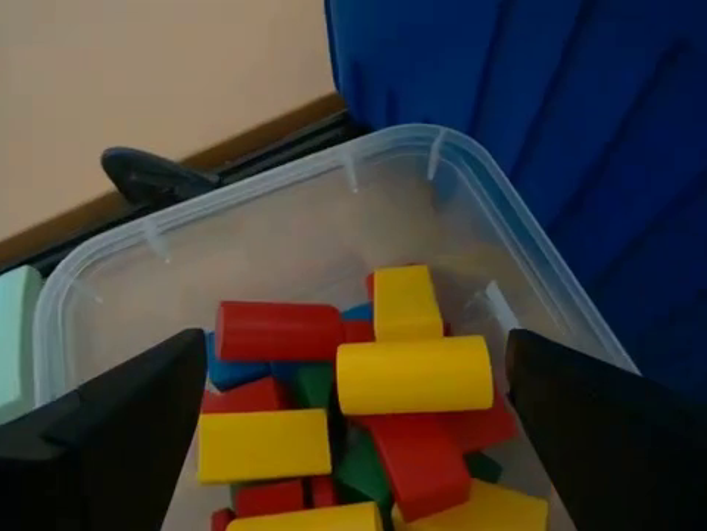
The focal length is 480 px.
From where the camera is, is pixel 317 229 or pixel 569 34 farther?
pixel 317 229

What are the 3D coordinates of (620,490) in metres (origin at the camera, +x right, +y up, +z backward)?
(0.042, -0.035, -0.077)

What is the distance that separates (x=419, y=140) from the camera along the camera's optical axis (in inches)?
7.70

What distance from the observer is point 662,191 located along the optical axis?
0.594ft

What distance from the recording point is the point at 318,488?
0.690ft

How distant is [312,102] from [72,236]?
0.760ft

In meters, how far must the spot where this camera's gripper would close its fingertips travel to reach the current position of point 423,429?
0.105

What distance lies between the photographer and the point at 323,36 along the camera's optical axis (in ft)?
1.475

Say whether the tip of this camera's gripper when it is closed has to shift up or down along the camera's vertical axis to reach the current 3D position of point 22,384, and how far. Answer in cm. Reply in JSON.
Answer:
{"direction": "down", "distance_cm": 4.9}

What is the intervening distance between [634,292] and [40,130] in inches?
19.25

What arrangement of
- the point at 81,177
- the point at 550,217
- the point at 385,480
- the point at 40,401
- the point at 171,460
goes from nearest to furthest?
1. the point at 171,460
2. the point at 40,401
3. the point at 385,480
4. the point at 550,217
5. the point at 81,177

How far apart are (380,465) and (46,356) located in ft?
0.476

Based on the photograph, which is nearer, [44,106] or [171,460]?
[171,460]

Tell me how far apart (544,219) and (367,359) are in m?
0.126

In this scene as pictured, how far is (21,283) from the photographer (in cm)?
30.6

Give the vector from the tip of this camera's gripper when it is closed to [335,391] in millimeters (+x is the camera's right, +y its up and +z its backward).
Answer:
(-11, -41, -120)

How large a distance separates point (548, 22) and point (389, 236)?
0.113 metres

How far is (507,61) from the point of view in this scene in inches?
7.89

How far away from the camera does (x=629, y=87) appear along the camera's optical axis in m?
0.163

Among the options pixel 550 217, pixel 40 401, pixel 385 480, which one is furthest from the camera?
pixel 550 217

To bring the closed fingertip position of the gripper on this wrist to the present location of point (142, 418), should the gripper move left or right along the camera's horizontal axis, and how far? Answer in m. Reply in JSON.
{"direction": "left", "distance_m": 0.035}

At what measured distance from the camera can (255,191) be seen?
19.2 cm

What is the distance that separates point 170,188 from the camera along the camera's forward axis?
0.354 m

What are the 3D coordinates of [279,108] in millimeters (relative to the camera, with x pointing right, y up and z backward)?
(-65, 137, -413)

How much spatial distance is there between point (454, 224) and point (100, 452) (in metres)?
0.172

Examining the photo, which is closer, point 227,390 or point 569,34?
point 569,34

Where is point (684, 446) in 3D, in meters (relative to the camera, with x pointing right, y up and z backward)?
(0.043, -0.024, -0.065)
